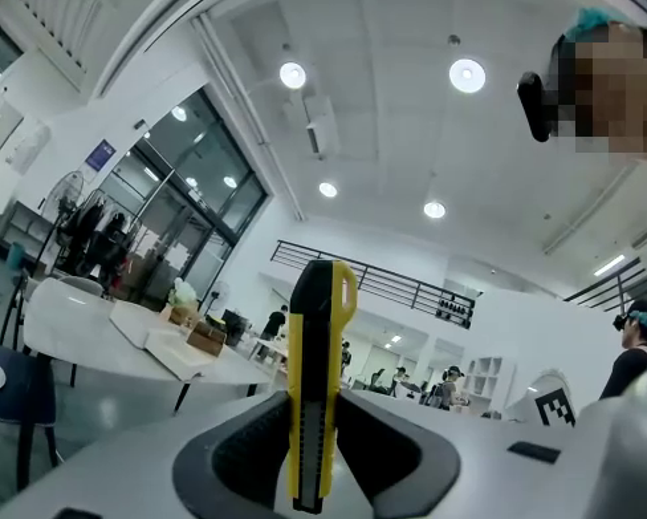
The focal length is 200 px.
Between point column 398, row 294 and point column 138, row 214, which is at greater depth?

point column 398, row 294

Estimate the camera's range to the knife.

0.10 metres

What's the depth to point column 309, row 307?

0.11 metres

